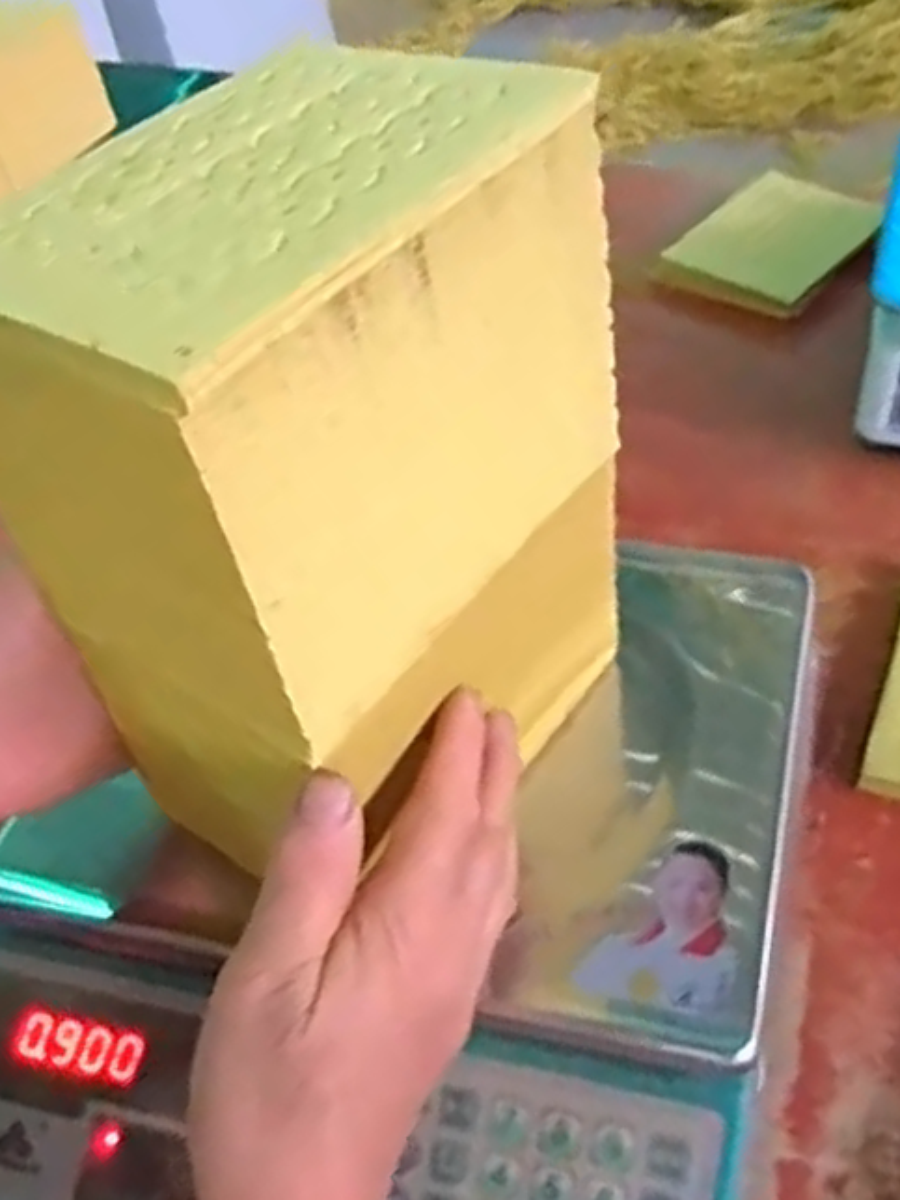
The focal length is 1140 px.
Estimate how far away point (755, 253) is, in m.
0.861
